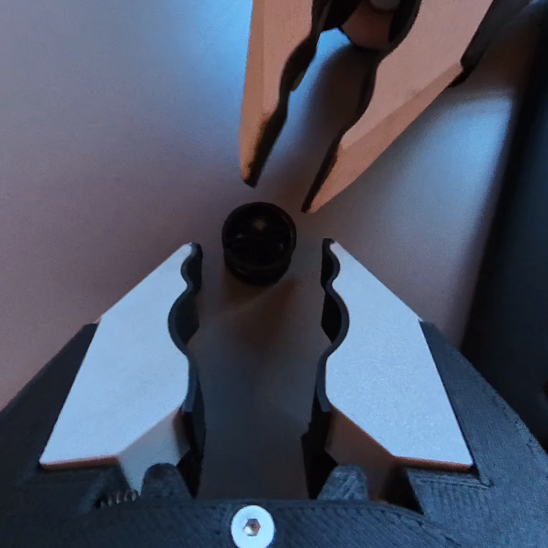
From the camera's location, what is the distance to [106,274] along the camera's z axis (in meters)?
0.160

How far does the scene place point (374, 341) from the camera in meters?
0.087

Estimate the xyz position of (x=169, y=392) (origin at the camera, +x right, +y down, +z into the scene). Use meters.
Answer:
(-0.022, 0.025, 0.074)

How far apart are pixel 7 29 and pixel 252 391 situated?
9.77 inches

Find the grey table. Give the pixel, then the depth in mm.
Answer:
[20, 127], 185 mm

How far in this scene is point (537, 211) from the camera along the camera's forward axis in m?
0.156

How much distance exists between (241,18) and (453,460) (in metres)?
0.246

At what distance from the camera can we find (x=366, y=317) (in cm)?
9.5

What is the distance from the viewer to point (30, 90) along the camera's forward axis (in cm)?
19.3

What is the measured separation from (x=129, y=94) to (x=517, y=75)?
0.215m

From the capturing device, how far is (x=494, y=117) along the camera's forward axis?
7.75 inches

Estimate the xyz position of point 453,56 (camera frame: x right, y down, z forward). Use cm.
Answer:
(5.5, -6.6, 11.3)

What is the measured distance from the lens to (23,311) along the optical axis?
0.153m

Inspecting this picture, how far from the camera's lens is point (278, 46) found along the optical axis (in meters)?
0.116

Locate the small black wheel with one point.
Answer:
[259, 243]

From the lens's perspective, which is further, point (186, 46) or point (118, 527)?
point (186, 46)

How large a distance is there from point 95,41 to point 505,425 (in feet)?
0.849
